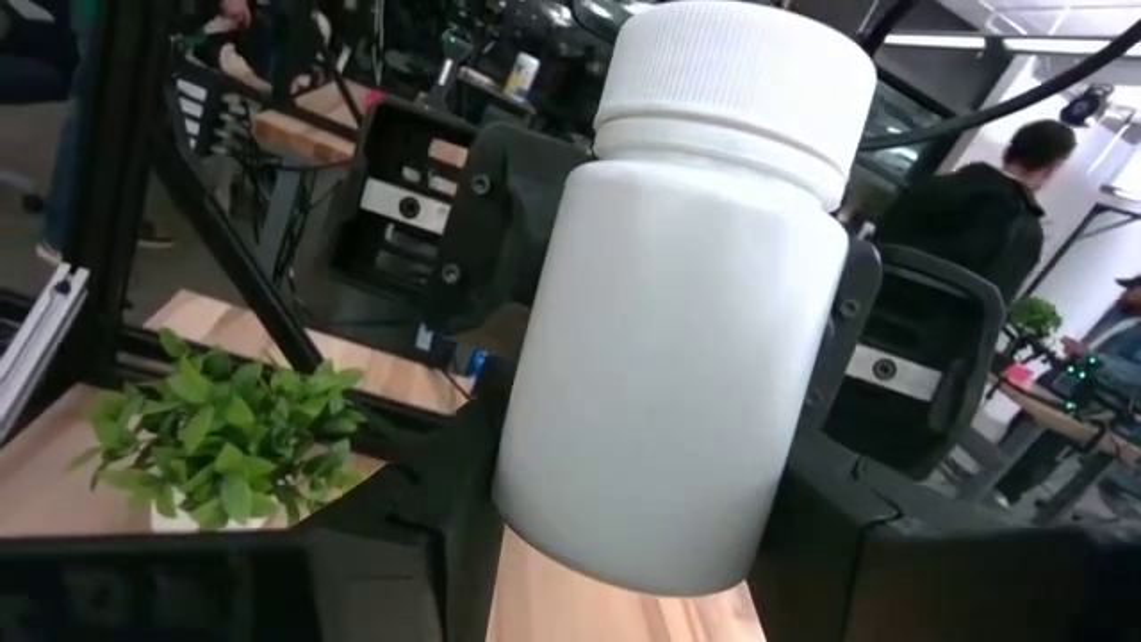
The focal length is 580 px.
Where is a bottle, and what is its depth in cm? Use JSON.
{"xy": [699, 250], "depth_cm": 6.9}
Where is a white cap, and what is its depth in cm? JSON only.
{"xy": [742, 65], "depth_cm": 7.1}
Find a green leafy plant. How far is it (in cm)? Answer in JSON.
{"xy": [223, 437], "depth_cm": 33.0}
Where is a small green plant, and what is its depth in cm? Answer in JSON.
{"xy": [1036, 320], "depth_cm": 277.7}
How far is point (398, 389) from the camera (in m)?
0.651
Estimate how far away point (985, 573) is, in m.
0.045
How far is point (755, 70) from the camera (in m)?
0.071
